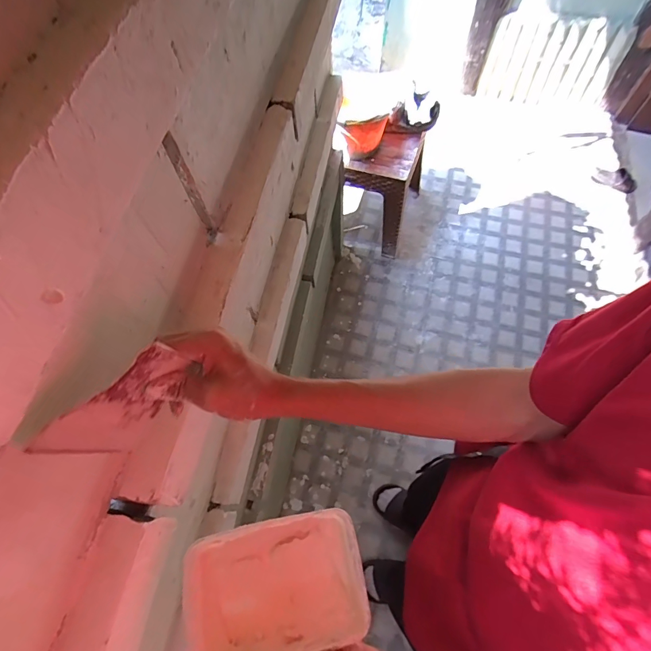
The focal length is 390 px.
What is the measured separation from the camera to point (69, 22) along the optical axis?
242 mm

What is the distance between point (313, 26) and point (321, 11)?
51 mm

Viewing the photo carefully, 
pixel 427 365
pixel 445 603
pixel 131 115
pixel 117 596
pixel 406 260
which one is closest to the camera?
pixel 131 115

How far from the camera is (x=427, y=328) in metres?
1.635

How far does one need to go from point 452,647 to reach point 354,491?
1027 millimetres

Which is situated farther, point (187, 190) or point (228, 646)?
point (187, 190)

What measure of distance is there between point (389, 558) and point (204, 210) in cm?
126.9

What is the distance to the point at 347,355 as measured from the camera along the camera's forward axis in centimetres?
159.8

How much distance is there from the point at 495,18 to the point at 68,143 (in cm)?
200.0

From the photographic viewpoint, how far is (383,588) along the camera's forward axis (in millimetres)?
1211

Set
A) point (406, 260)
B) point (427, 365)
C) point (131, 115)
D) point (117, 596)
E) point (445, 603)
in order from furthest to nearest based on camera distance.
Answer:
point (406, 260), point (427, 365), point (445, 603), point (117, 596), point (131, 115)

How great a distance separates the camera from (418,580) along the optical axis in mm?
450

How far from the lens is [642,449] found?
8.78 inches

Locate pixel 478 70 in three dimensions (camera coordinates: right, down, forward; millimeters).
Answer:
(782, -1305, 1971)

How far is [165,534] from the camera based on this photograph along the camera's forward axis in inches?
15.98

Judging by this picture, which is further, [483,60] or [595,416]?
[483,60]

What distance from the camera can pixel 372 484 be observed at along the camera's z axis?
4.517 ft

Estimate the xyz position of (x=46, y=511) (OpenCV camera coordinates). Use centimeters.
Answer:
(-21.6, 14.4, 29.8)

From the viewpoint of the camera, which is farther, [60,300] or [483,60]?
[483,60]

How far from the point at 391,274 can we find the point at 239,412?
1506mm

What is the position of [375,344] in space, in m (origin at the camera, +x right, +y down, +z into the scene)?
(0.210, 0.079, 1.629)

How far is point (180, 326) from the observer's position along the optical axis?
1.453ft

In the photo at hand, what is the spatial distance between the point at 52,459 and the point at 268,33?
1.989 ft
